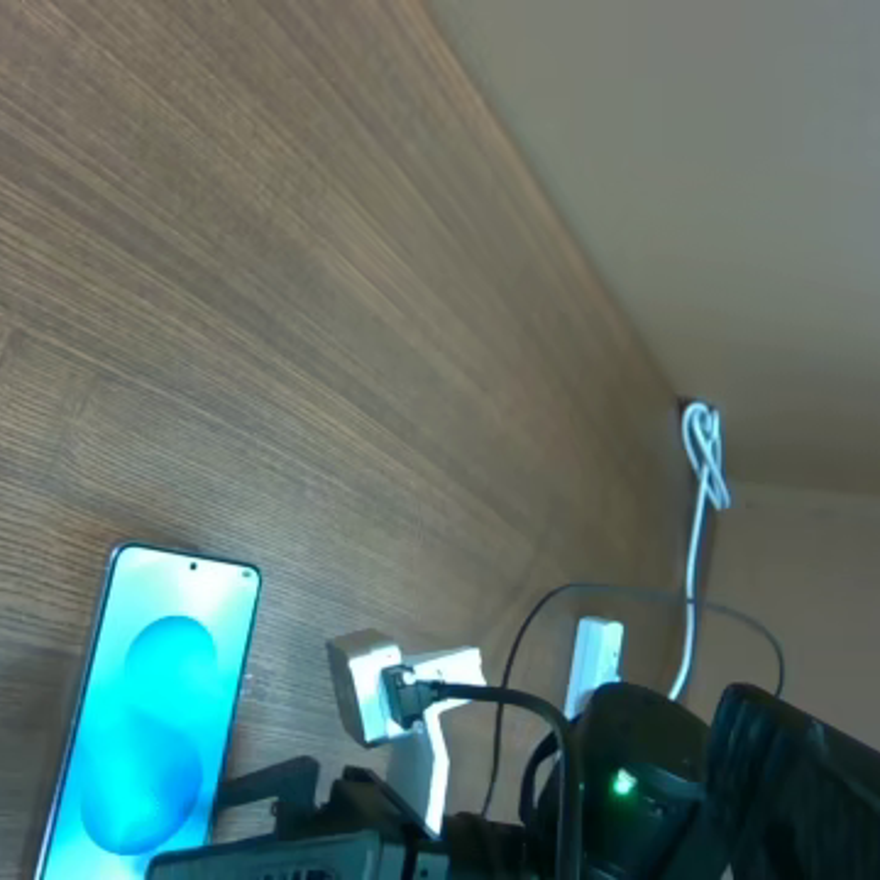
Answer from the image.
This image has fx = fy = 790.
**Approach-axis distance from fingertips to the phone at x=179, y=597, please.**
Approx. 7.7 inches.

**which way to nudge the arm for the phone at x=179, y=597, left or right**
Left.

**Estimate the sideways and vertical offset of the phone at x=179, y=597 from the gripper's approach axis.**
2.5 inches to the left; 5.1 inches down.

